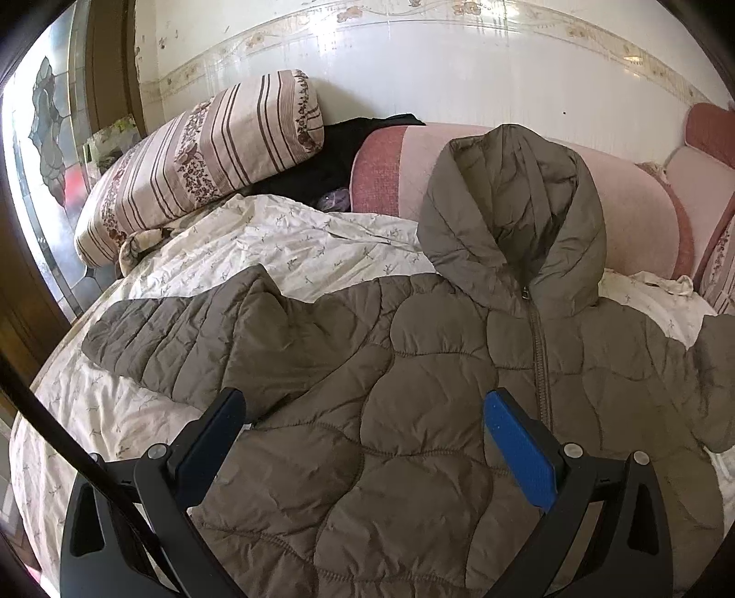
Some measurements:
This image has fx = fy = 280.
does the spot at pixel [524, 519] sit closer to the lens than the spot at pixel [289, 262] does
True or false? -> true
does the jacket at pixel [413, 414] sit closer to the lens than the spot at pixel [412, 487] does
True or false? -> false
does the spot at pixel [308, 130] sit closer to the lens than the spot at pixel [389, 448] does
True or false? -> false
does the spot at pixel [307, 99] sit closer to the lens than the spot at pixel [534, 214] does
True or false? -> false
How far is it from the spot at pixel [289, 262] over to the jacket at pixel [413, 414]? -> That's roughly 31.9 centimetres.
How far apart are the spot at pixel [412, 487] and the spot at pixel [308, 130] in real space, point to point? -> That's roughly 55.9 centimetres.
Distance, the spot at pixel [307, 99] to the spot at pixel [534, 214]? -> My estimate is 45.2 centimetres.
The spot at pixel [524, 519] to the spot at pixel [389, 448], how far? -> 11.9 centimetres or so.
